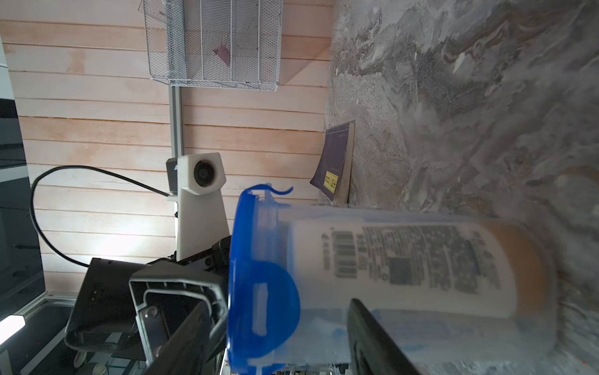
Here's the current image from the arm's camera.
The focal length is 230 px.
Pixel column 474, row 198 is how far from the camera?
The camera is 16 centimetres from pixel column 474, row 198.
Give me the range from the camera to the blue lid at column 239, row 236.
Estimated at 10 centimetres.
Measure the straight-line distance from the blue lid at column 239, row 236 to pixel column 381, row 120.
It's about 25 centimetres.
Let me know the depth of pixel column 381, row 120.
That's 29 centimetres.
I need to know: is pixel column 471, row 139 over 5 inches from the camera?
yes
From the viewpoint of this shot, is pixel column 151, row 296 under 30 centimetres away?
yes
